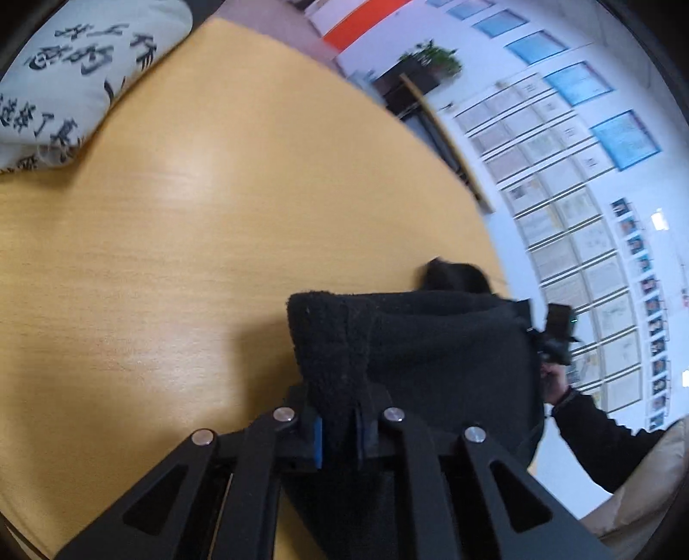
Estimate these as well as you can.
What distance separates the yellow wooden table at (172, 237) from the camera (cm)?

11.1 cm

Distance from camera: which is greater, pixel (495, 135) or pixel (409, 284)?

Pixel (495, 135)

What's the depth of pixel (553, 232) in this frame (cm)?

123.7 cm

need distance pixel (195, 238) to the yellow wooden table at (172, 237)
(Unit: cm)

1.3 cm

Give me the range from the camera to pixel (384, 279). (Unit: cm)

22.7 cm

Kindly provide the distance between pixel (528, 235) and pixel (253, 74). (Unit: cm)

175.8 cm

